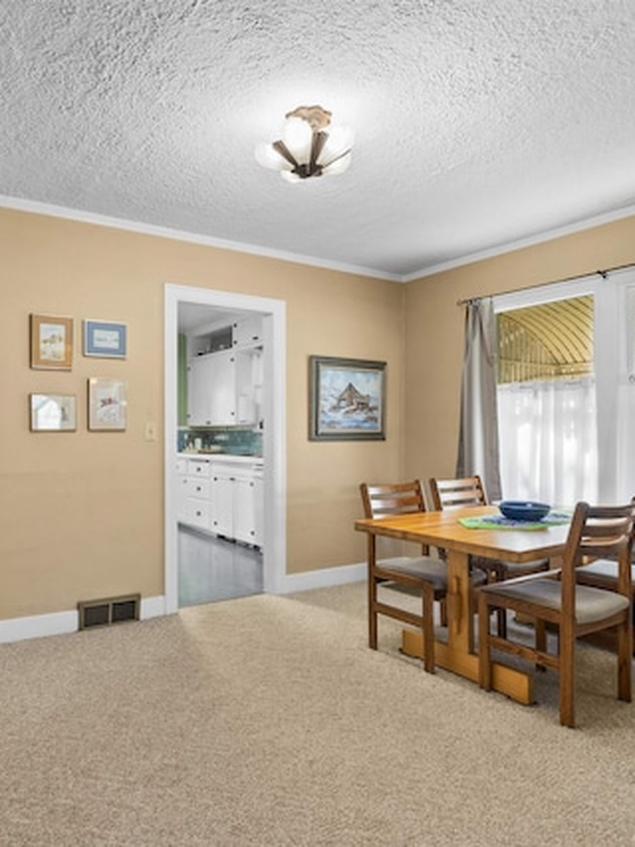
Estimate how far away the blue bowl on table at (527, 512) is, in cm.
303.7
